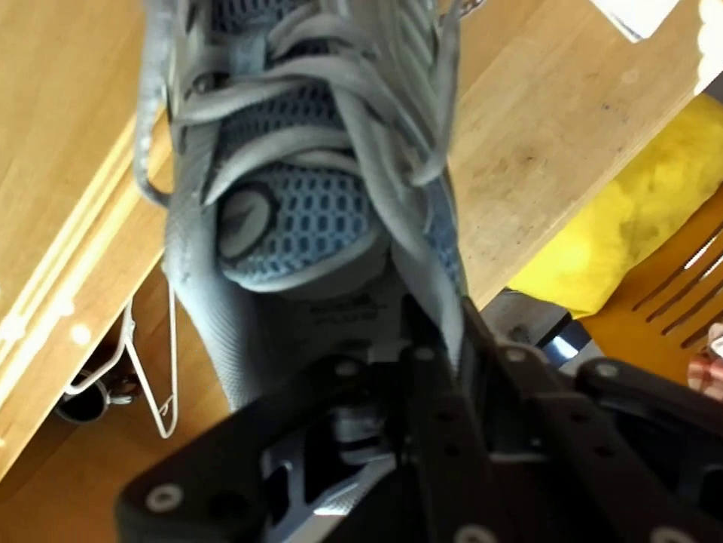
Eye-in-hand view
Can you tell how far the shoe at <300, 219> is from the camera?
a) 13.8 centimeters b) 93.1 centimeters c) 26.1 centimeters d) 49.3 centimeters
a)
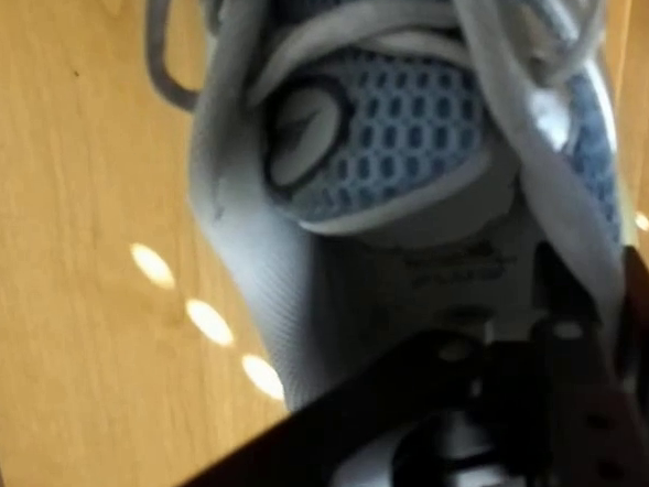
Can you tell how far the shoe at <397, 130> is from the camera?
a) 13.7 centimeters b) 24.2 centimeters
a)
